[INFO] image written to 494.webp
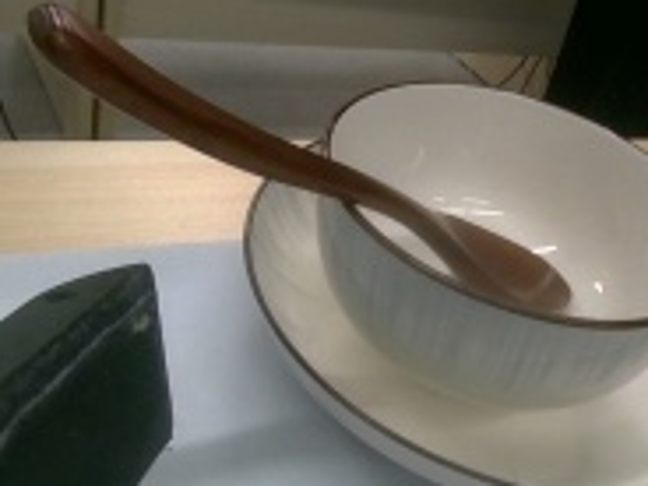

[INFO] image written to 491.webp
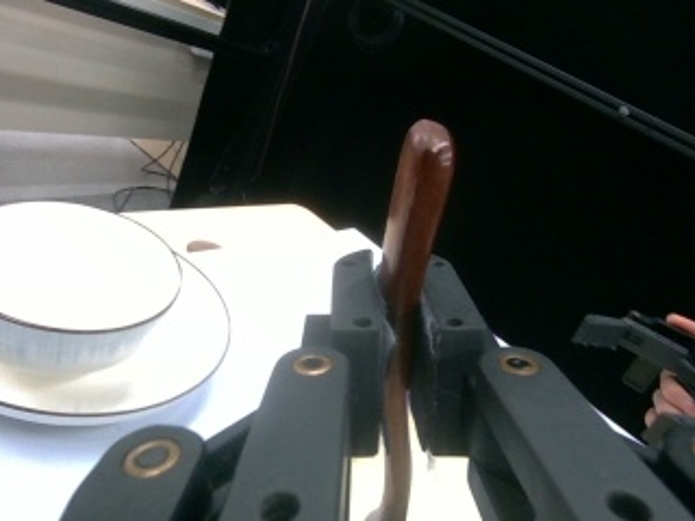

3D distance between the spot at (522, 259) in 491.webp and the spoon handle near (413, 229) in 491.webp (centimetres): 126.1
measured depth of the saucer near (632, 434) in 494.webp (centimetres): 22.7
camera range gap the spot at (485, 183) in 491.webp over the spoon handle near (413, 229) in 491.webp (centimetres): 120.7
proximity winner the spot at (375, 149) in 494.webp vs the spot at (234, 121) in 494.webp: spot at (234, 121) in 494.webp
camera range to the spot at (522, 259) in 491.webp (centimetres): 125.8
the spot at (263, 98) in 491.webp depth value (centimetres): 145.8
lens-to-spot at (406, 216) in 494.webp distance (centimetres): 19.3
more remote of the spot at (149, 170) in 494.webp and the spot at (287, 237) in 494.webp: spot at (149, 170) in 494.webp
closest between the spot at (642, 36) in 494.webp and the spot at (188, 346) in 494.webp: spot at (188, 346) in 494.webp
